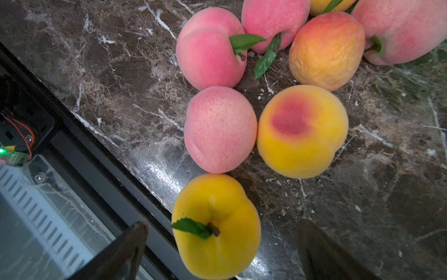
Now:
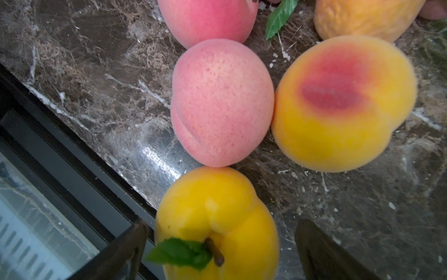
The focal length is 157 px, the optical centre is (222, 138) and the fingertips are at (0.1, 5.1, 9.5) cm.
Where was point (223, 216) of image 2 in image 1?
[221, 206]
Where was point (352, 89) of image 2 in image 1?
[302, 122]
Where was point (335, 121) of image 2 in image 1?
[292, 142]
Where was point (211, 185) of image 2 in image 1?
[212, 185]
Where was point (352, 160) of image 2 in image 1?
[310, 169]
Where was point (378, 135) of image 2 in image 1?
[321, 152]
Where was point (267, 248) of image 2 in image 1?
[250, 230]
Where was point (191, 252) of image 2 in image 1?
[198, 229]
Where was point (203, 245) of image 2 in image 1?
[206, 227]
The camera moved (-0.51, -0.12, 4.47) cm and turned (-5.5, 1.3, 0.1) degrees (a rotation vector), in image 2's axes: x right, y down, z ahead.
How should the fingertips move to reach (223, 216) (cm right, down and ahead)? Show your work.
Same point in image 1: (221, 206)
Lens distortion: small
Without the rotation = (221, 206) rotated by (5.5, -1.3, -0.1) degrees = (218, 189)
Parallax in y = 189 - 216 = -27 px
Pixels from centre = 189 - 138 = 51 px
Depth = (focal length * move down - pixels from centre * move ahead) / parallax = (157 * (-0.12) - 51 * 4.47) / (-27) = (-18.84 - 227.97) / (-27) = -246.81 / (-27) = 9.1 cm
Right of the camera ≈ 0.1 cm
Down from the camera ≈ 4.2 cm
Offset = (right, down, depth) - fingertips = (0.1, 4.2, 9.1) - (0.1, 5.1, 9.5) = (0.0, -0.9, -0.4) cm
Would closing now pinch that exact spot? yes
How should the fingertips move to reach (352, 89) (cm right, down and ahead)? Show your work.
Same point in image 1: (302, 122)
Lens distortion: small
Without the rotation = (302, 122) rotated by (5.5, -1.3, -0.1) degrees = (299, 107)
Parallax in x = 299 - 352 = -53 px
Pixels from centre = 299 - 222 = 77 px
Depth = (focal length * move right - pixels from centre * move ahead) / parallax = (157 * (-0.51) - 77 * 4.47) / (-53) = (-80.07 - 344.19) / (-53) = -424.26 / (-53) = 8.0 cm
Right of the camera ≈ 6.6 cm
Down from the camera ≈ -2.3 cm
Offset = (right, down, depth) - fingertips = (6.6, -2.3, 8.0) - (0.1, 5.1, 9.5) = (6.5, -7.4, -1.5) cm
Would closing now pinch that exact spot? no
